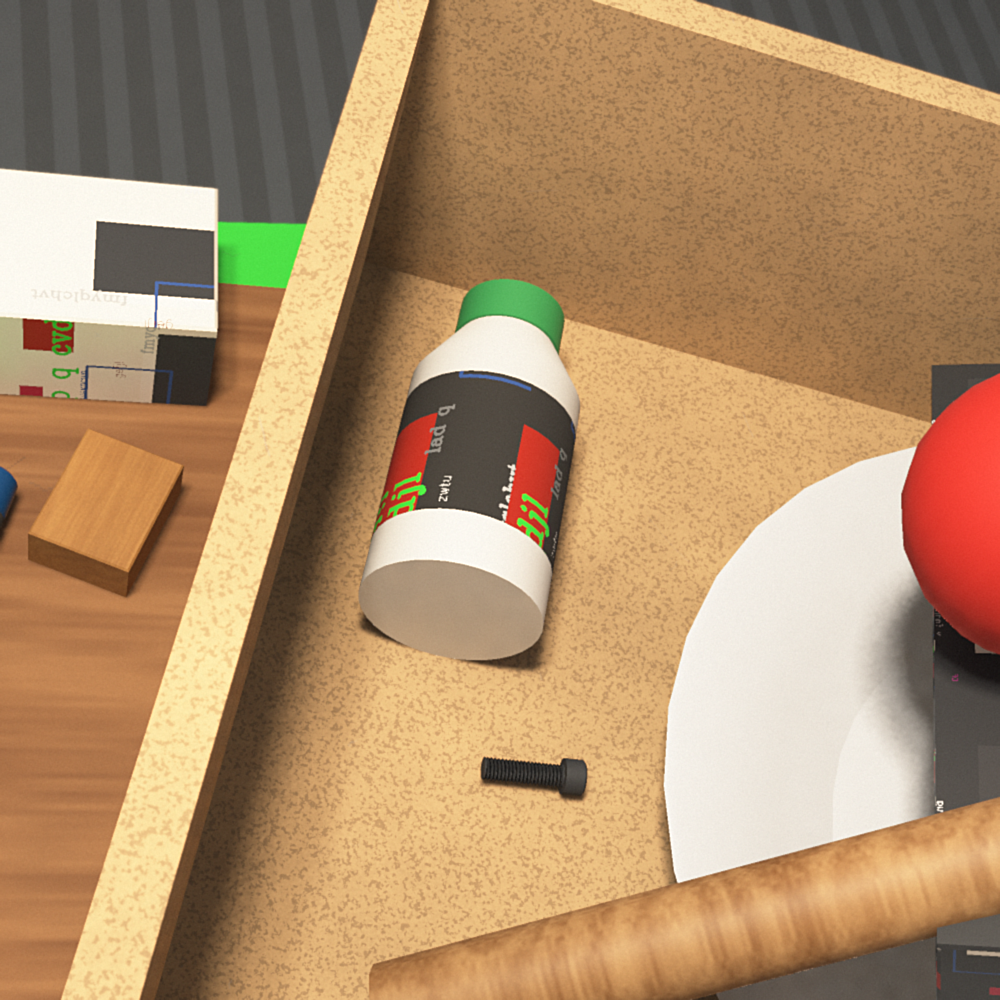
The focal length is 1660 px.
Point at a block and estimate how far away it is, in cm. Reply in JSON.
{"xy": [105, 512], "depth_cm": 42.4}
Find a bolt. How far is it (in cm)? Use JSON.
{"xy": [539, 773], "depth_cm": 41.9}
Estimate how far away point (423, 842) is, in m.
0.41
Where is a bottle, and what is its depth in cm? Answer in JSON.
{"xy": [477, 483], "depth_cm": 41.2}
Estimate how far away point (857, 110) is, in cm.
42.6
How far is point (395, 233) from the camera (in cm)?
49.1
